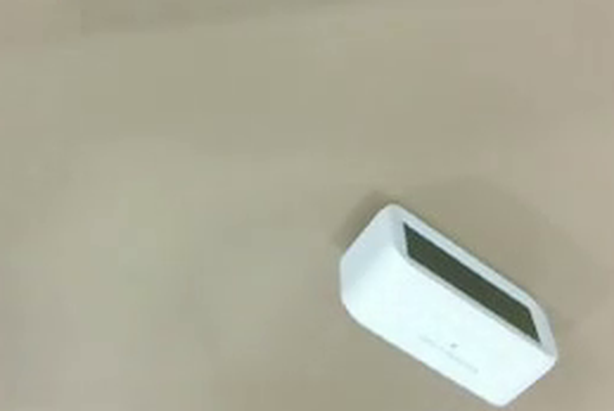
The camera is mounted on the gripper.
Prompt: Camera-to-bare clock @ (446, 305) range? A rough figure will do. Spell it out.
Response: forty-eight centimetres

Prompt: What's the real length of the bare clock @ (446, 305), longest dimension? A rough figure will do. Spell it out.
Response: fourteen centimetres

